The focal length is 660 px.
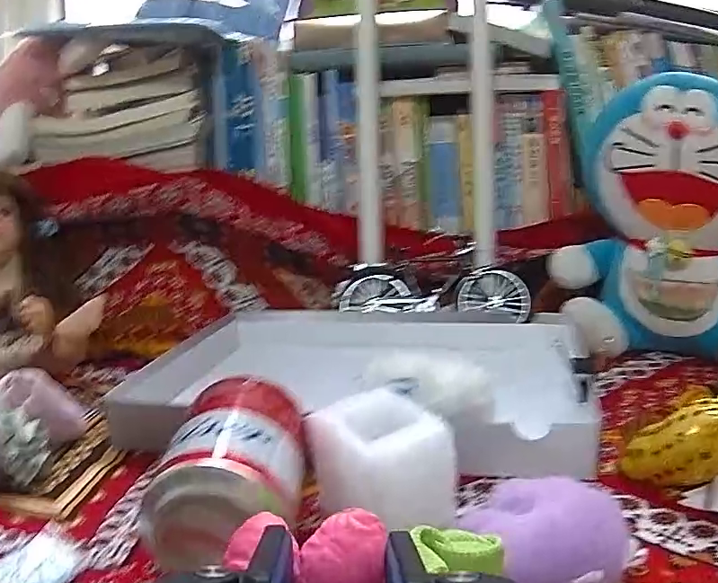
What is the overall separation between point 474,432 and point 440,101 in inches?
16.62

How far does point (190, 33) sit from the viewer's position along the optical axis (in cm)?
61.5

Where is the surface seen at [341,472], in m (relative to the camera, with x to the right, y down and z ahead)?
(-0.008, 0.080, 0.290)

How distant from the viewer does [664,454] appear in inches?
12.40

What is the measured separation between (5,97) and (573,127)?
61.5cm

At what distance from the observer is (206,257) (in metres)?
0.667

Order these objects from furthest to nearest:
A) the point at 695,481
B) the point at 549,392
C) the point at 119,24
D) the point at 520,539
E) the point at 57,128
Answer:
the point at 57,128 → the point at 119,24 → the point at 549,392 → the point at 695,481 → the point at 520,539

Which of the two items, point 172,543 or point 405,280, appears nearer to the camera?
point 172,543

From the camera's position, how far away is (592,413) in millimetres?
355

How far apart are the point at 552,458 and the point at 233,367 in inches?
11.65

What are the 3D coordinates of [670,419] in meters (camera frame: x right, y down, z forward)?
(0.164, 0.063, 0.321)

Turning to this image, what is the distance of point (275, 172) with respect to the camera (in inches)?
26.43

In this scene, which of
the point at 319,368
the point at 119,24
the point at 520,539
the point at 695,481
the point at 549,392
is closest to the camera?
the point at 520,539

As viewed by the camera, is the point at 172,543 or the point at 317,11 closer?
the point at 172,543

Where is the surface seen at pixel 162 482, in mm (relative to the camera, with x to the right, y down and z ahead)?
(-78, 74, 249)

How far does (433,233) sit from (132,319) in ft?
1.036

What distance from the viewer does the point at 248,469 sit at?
0.258m

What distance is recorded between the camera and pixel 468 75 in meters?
0.645

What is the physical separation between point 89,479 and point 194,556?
154mm

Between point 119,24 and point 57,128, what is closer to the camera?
point 119,24

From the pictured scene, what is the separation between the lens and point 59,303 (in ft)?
1.776

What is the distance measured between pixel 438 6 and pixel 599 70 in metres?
0.183

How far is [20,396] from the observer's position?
0.395 meters
